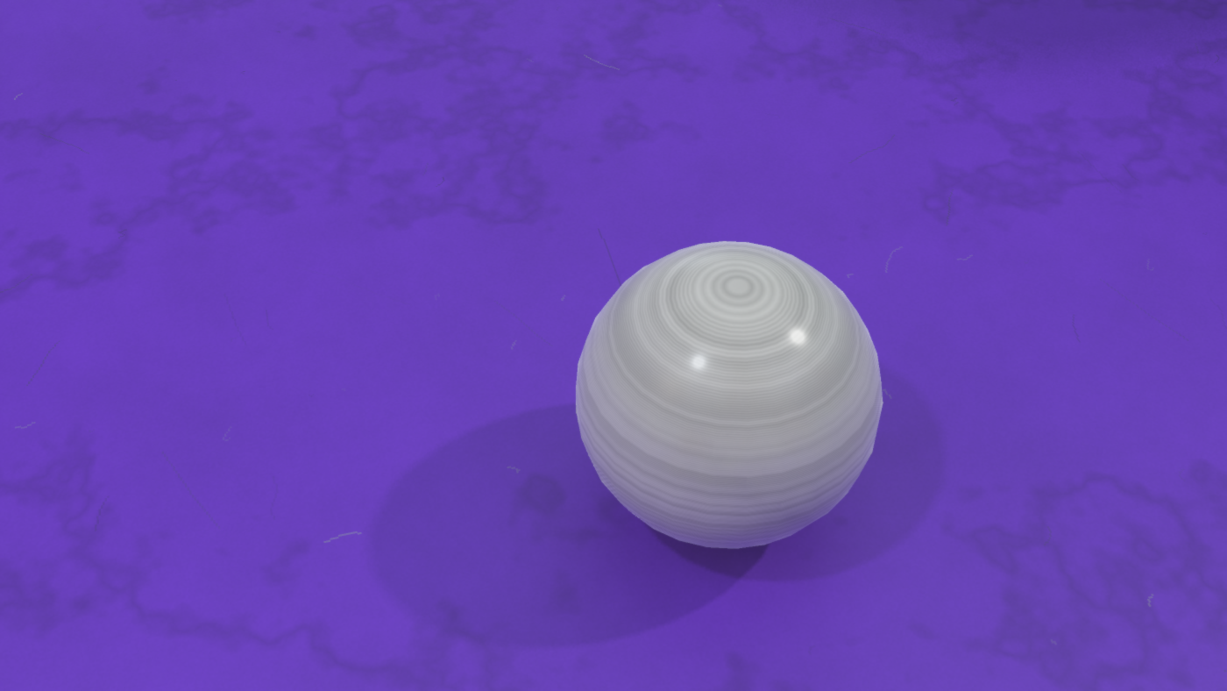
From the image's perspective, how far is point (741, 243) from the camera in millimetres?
320

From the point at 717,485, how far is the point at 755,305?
37mm

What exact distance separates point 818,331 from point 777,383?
1.5cm

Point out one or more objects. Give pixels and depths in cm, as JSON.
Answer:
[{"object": "ball", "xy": [728, 395], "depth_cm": 29.1}]

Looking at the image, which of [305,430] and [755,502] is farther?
[305,430]

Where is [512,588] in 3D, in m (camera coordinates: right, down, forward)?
(-0.023, 0.054, 0.330)

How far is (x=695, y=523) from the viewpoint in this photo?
0.305 m

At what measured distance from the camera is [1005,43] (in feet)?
1.543

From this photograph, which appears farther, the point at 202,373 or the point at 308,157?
the point at 308,157

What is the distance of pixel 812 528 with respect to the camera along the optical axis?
0.341 meters

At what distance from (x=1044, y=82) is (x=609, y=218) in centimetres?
14.8

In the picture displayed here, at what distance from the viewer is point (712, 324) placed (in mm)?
295

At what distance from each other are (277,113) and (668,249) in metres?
0.130

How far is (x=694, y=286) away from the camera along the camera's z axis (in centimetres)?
30.2

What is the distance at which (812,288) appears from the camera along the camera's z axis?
0.306 meters

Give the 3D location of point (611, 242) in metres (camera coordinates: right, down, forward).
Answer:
(-0.001, -0.028, 0.406)

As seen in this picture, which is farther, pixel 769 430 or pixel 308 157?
pixel 308 157

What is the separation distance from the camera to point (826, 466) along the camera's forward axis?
301mm
